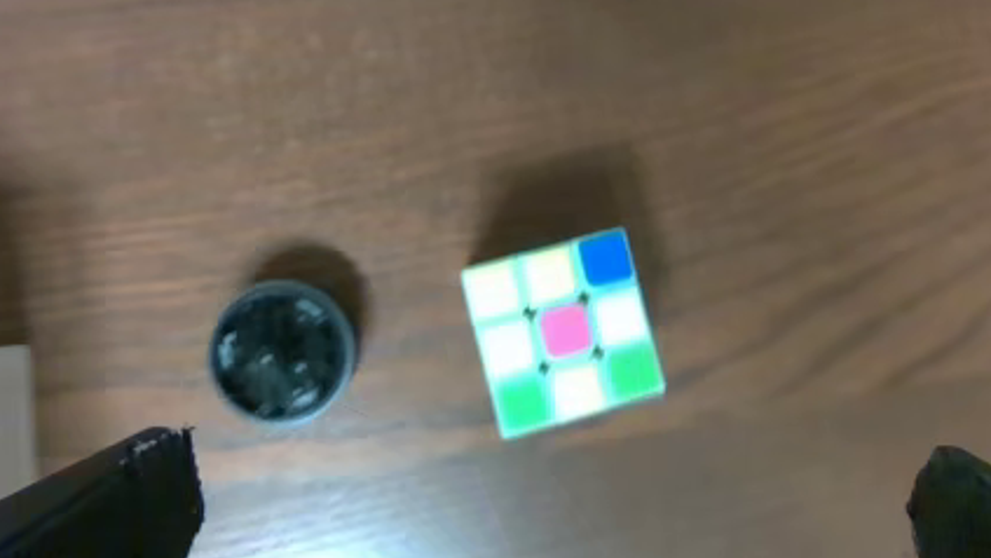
**Question:** Suppose a light puff of air blows the black cap @ (286, 355) slightly toward the camera's left. Do the black cap @ (286, 355) and the colour cube @ (563, 334) end up closer together or further apart?
**Answer:** further apart

**Question:** If you had to point to where the black cap @ (286, 355) is, would you point left or right of centre?
**Answer:** left

